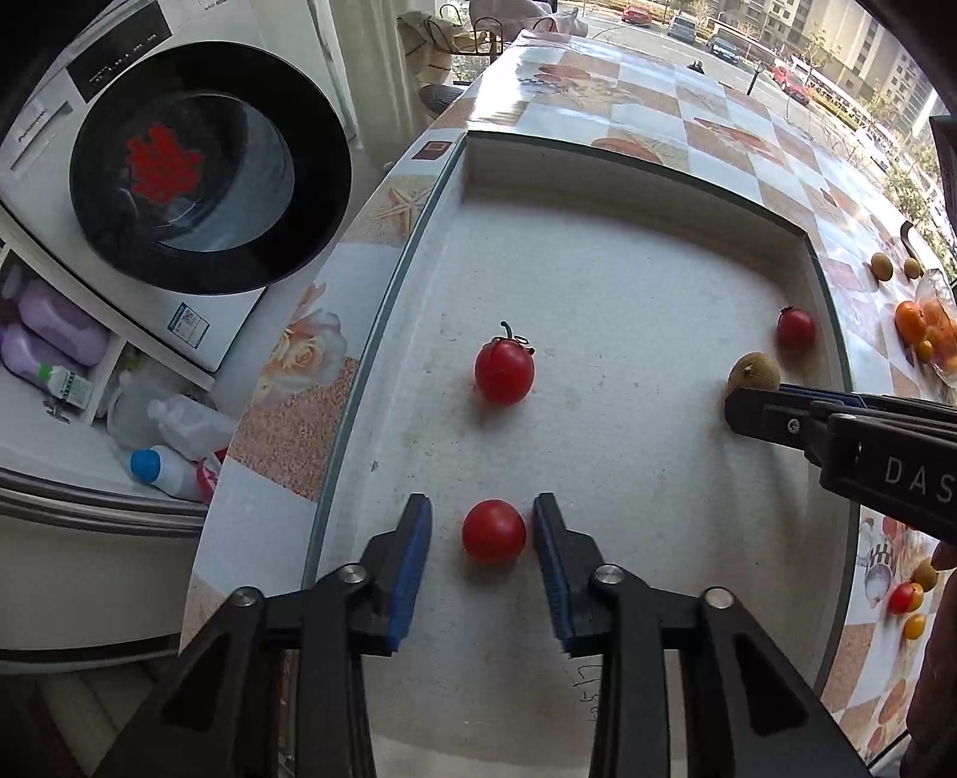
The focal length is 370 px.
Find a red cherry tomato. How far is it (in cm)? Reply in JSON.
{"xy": [494, 531], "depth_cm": 10.9}
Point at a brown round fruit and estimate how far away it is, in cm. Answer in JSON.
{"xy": [752, 373], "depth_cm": 12.0}
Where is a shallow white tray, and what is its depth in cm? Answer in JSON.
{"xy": [599, 198], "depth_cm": 17.4}
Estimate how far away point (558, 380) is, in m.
0.14
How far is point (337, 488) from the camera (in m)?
0.11
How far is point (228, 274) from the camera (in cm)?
52.7
